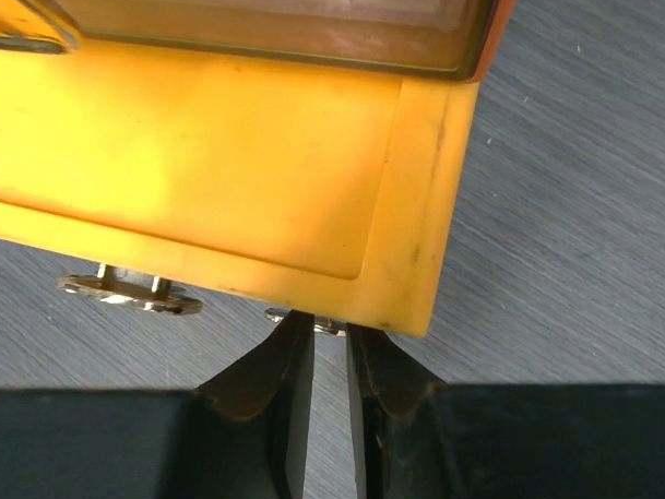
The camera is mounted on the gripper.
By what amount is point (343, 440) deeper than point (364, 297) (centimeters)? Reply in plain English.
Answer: It's 14.3 centimetres deeper.
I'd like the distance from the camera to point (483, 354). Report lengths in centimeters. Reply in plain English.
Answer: About 22.8 centimetres from the camera.
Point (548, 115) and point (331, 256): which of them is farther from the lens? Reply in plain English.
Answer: The farther one is point (548, 115).
